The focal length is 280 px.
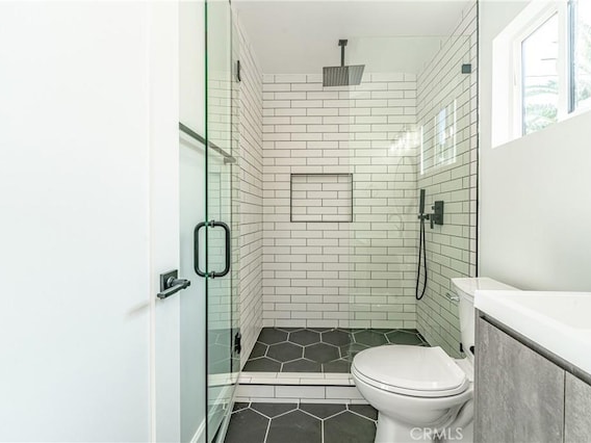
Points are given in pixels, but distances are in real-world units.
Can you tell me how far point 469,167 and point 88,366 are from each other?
198 cm

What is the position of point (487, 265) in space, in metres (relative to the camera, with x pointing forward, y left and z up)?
(1.55, -1.08, -0.25)

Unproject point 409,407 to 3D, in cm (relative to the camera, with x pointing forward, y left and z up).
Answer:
(116, -48, -77)

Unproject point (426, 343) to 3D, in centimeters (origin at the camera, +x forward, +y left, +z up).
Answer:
(194, -91, -85)

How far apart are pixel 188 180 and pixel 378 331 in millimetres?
1653

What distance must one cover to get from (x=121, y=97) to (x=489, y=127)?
5.74 feet

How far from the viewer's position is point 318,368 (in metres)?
1.95

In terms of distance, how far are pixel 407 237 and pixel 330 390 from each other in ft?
3.73

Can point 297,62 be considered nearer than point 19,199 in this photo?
No

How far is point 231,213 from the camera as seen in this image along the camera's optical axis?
151 centimetres

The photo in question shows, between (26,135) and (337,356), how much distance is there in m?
2.16

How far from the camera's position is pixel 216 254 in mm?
1261

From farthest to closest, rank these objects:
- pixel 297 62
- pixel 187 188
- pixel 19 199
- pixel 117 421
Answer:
1. pixel 297 62
2. pixel 187 188
3. pixel 117 421
4. pixel 19 199

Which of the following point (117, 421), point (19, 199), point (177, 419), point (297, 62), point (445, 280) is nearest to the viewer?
point (19, 199)

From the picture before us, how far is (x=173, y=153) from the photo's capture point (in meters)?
0.93

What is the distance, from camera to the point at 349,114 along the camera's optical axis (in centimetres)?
257

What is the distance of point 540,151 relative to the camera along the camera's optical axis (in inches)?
46.9

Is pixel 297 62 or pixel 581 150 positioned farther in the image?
pixel 297 62

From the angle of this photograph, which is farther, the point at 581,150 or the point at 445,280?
the point at 445,280

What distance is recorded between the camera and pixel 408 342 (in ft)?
6.46

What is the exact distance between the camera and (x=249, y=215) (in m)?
2.29

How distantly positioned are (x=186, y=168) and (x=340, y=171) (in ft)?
6.01

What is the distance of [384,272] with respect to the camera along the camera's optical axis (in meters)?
2.08
